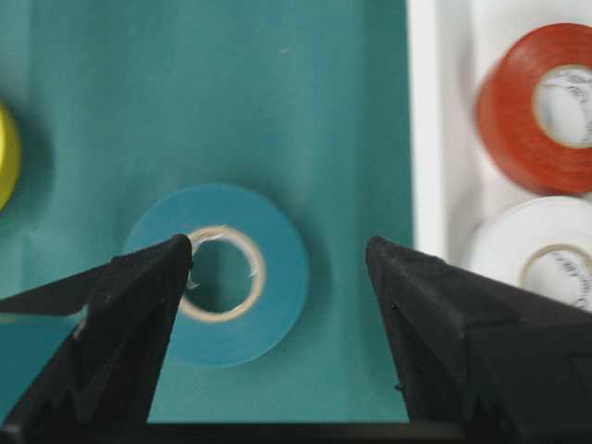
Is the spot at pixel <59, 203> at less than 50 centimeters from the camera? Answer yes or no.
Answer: Yes
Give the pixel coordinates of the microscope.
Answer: No microscope in this image
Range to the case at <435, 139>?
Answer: 21.9 centimeters
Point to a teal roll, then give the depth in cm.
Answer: <282, 287>, 23.3 centimeters
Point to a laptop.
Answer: No laptop in this image
